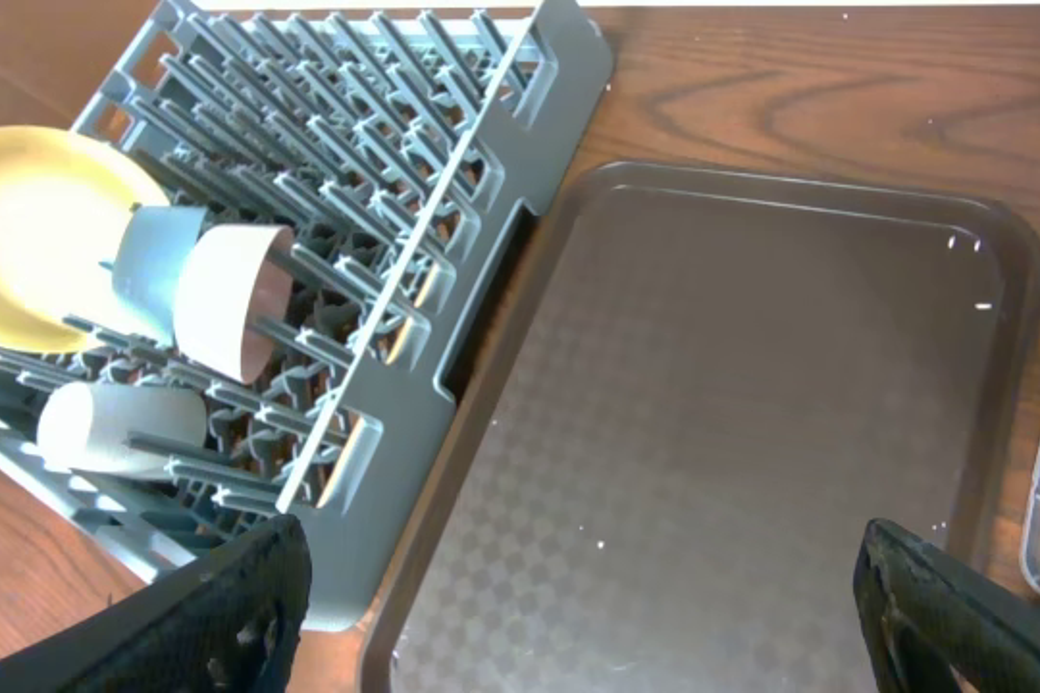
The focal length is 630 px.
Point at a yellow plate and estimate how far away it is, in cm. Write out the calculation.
Position in the image: (54, 185)
Edge pixels: (65, 131), (65, 351)
Span in pixels = 351 - 131 = 220 px
Physical span: about 18.1 cm
Distance = focal length * physical span / span in pixels = 630 * 18.1 / 220 = 51.8 cm
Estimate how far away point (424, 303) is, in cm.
40.1
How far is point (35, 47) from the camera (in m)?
0.71
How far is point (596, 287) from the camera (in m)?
0.43
